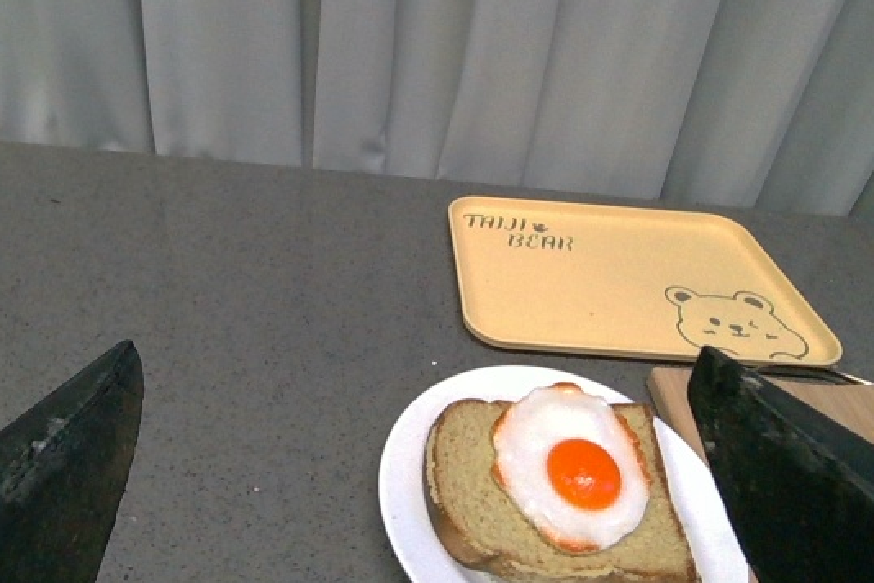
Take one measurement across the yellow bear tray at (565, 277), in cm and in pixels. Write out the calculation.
Actual size ≈ 31.3 cm
Opposite edges: (457, 269), (800, 295)
Apparent size = √((800 − 457)² + (295 − 269)²) = 344 px
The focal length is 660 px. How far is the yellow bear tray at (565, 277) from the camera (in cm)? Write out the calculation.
Depth = focal length × actual size ÷ apparent size = 660 × 31.3 ÷ 344 = 60.1 cm
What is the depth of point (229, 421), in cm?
43.9
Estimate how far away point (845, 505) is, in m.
0.07
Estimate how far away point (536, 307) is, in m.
0.56
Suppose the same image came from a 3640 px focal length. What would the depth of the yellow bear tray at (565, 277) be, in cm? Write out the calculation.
Depth = focal length × actual size ÷ apparent size = 3640 × 31.3 ÷ 344 = 331.2 cm
